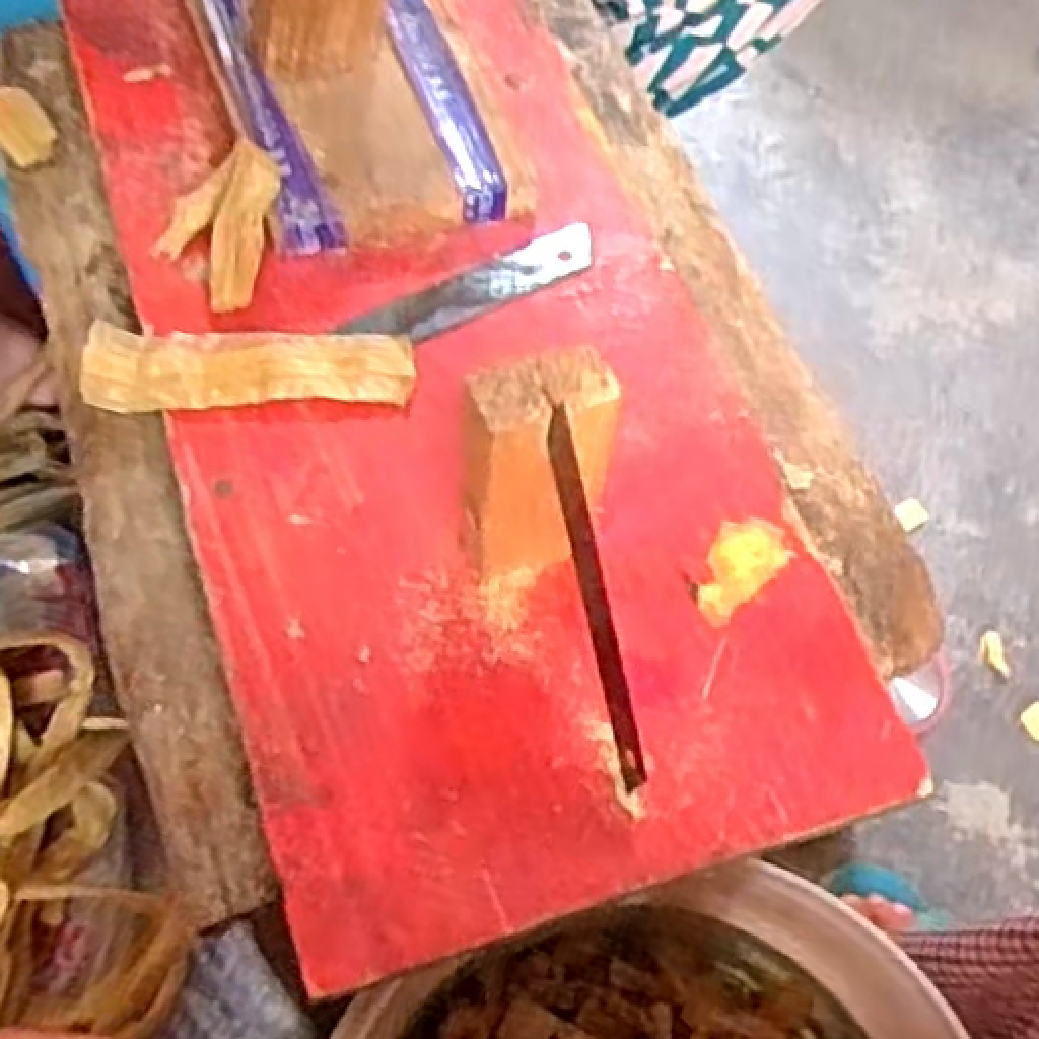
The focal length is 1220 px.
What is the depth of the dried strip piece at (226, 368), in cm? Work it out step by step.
Endpoints: (80, 366), (416, 381)
Actual size ≈ 10.1 cm
Size in the image = √((416 − 80)² + (381 − 366)²) = 336 px
Depth = focal length × actual size ÷ size in the image = 1220 × 10.1 ÷ 336 = 36.7 cm
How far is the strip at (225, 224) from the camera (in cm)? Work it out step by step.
Endpoints: (265, 151), (159, 257)
Actual size ≈ 4.7 cm
Size in the image = √((265 − 159)² + (257 − 151)²) = 150 px
Depth = focal length × actual size ÷ size in the image = 1220 × 4.7 ÷ 150 = 38.2 cm
